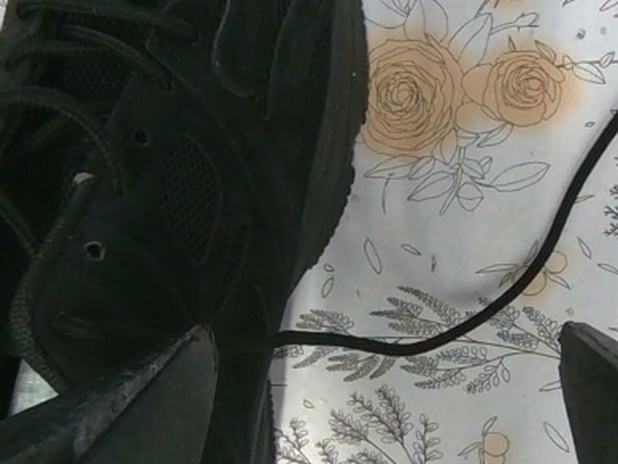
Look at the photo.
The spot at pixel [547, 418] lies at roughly 23 cm from the camera.
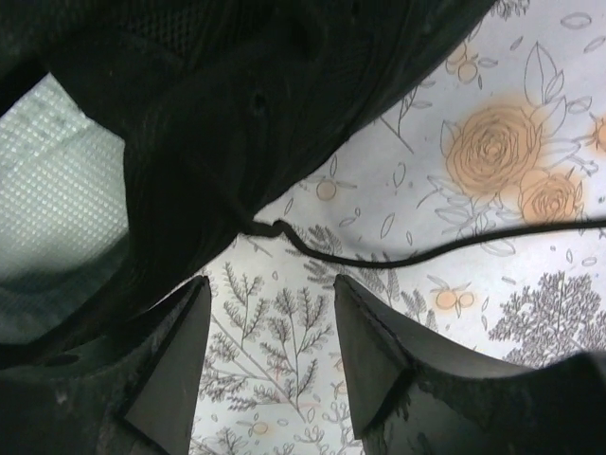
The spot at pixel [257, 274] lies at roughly 20 cm from the camera.
